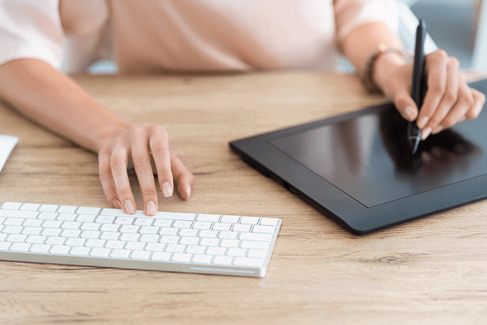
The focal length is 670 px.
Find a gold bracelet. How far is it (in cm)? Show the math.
Position in the image: (371, 64)
Edge pixels: (364, 85), (393, 48)
Apparent size = sqrt((393 - 364)**2 + (85 - 48)**2) = 47 px
Real size ~ 6.5 cm
Depth = focal length * real size / apparent size = 670 * 6.5 / 47 = 92.7 cm
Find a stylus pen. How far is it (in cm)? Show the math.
Position in the image: (418, 83)
Edge pixels: (412, 153), (422, 19)
Apparent size = sqrt((422 - 412)**2 + (153 - 19)**2) = 134 px
Real size ~ 15.5 cm
Depth = focal length * real size / apparent size = 670 * 15.5 / 134 = 77.5 cm
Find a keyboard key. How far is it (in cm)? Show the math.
Position in the image: (255, 236)
Edge pixels: (240, 236), (271, 238)
Apparent size = sqrt((271 - 240)**2 + (238 - 236)**2) = 31 px
Real size ~ 2.8 cm
Depth = focal length * real size / apparent size = 670 * 2.8 / 31 = 60.5 cm
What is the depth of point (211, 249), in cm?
58.9
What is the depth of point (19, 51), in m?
0.858
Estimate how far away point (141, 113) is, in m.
0.859
